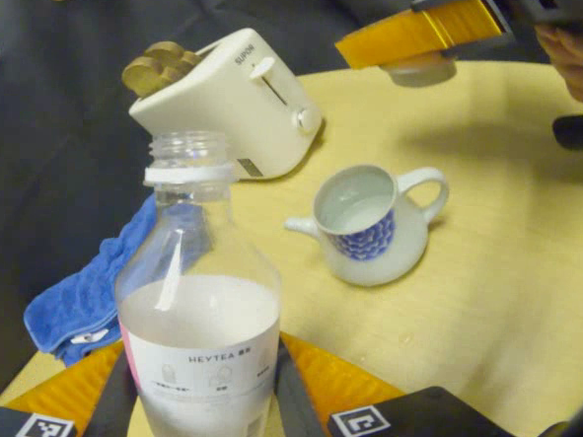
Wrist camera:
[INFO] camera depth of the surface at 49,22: 25.7 centimetres.
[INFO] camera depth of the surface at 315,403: 8.5 centimetres.
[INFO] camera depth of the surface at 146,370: 8.6 centimetres.
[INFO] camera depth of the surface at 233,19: 37.6 centimetres.
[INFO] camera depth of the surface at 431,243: 19.1 centimetres.
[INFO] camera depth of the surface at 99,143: 35.2 centimetres.
